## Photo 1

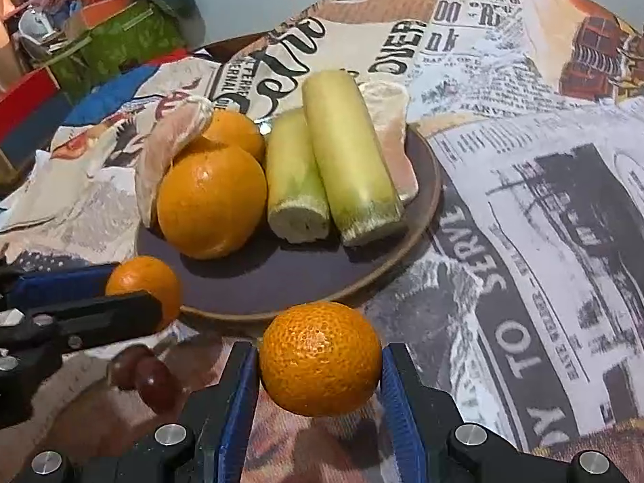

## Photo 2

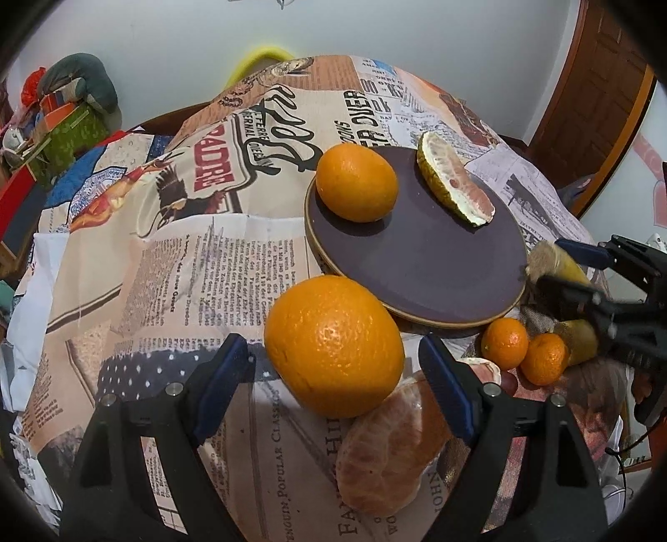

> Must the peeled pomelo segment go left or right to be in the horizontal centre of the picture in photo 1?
right
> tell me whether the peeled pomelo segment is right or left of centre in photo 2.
right
